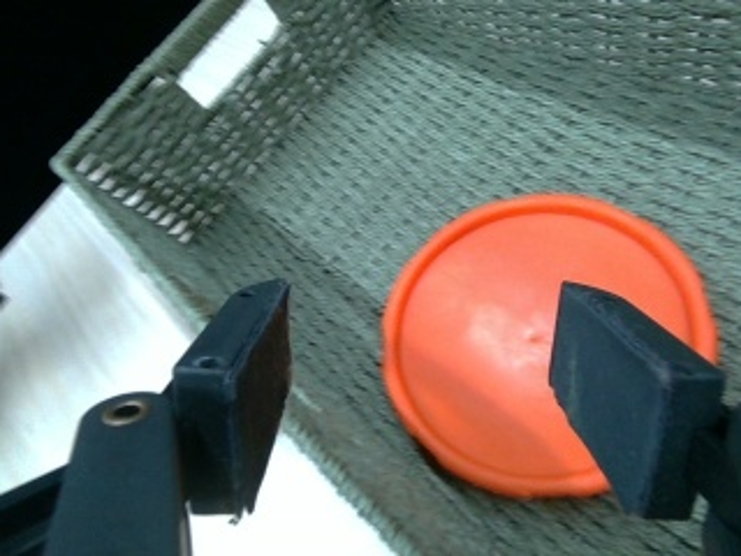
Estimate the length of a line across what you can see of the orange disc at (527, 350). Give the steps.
Actual size: about 14.6 cm
Edges: (438, 458), (639, 218)
Apparent size = sqrt((639 - 438)^2 + (458 - 218)^2) = 313 px
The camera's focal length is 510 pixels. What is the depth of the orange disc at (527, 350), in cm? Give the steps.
Depth = focal length * actual size / apparent size = 510 * 14.6 / 313 = 23.8 cm
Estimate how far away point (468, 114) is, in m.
0.33
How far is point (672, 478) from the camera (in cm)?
7.1
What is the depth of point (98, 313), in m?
0.41
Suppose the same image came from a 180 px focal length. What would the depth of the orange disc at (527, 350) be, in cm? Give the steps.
Depth = focal length * actual size / apparent size = 180 * 14.6 / 313 = 8.4 cm
